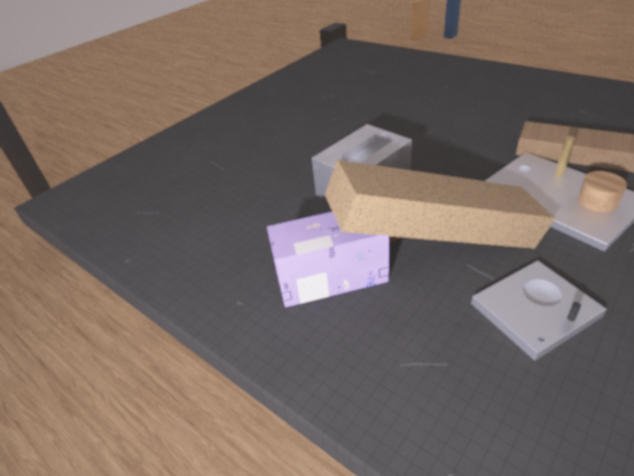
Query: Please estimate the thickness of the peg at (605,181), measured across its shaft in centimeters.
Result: 4
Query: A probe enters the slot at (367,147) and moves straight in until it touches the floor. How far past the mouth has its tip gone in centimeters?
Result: 1
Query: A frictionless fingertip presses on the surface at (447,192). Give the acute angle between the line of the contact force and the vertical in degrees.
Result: 22
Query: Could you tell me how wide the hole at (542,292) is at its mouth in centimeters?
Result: 3
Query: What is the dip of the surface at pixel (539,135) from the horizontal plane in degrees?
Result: 2
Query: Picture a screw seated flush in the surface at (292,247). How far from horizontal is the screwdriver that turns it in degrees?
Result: 90
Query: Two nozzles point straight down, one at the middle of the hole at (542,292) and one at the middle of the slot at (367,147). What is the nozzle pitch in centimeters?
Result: 24
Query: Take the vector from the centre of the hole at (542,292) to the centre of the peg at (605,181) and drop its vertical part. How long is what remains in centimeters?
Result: 16
